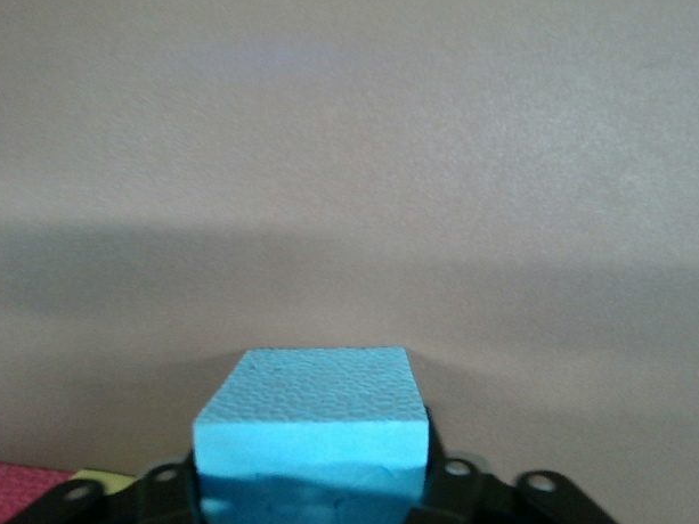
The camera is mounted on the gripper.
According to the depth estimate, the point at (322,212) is 0.159 m from the camera.
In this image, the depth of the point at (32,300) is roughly 0.165 m.
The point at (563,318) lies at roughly 0.163 m from the camera.
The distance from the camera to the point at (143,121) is 0.156 m.
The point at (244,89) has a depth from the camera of 0.154 m.
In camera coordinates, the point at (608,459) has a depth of 0.170 m.
